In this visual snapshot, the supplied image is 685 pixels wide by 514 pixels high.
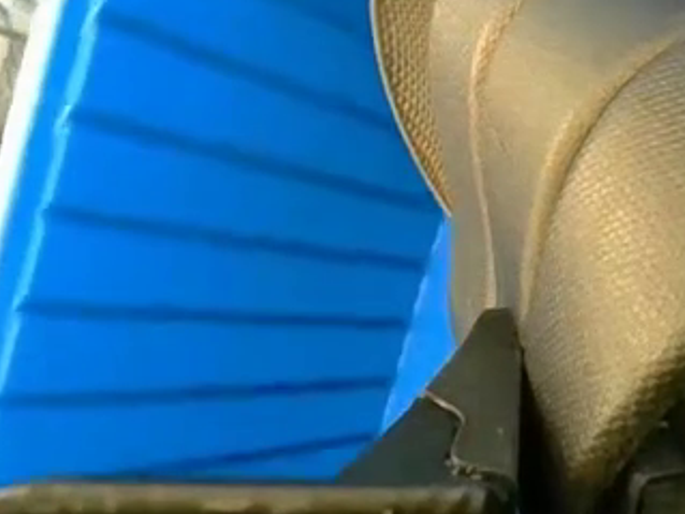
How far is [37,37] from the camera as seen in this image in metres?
0.244

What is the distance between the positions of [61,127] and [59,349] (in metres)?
0.076

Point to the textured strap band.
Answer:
(600, 370)

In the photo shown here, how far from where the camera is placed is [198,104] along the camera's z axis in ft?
0.868

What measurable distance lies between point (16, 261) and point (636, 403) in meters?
0.226

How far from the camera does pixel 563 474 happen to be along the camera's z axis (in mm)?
75

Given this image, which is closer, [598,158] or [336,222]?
[598,158]

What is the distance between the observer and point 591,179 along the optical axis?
0.264 feet

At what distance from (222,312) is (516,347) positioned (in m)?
0.222

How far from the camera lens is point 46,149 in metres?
0.243

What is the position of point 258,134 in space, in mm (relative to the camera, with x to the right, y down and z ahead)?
(-32, -49, 283)

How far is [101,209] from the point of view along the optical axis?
255 millimetres

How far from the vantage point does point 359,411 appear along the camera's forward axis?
1.203 feet

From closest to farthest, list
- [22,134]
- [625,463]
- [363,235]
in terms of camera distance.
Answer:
1. [625,463]
2. [22,134]
3. [363,235]

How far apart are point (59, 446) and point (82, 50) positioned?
13.9cm

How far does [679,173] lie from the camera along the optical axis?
7.0 centimetres

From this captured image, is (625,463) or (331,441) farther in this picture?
(331,441)

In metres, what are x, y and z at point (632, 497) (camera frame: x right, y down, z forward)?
(0.026, 0.022, 0.060)
